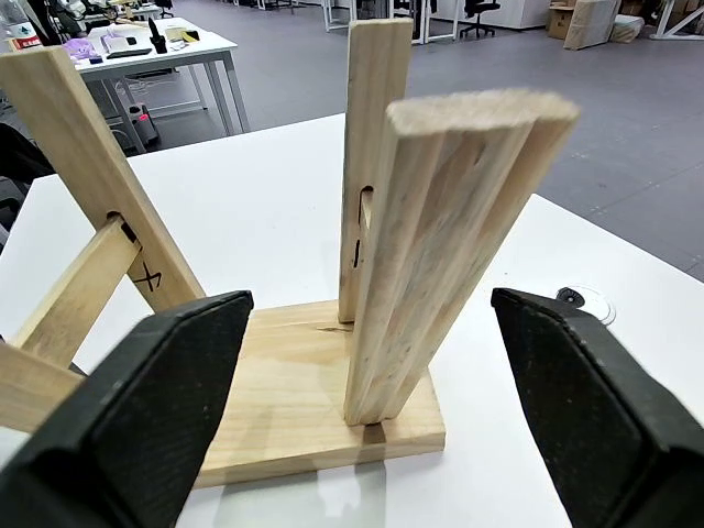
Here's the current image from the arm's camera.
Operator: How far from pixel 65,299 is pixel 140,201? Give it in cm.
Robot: around 5.8 cm
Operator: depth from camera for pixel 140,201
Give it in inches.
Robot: around 6.6 in
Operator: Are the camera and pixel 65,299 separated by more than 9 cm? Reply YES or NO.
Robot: YES
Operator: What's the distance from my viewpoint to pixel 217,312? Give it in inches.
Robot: around 3.2 in
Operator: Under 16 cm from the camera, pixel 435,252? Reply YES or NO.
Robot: YES
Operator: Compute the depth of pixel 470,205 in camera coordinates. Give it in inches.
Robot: around 3.2 in
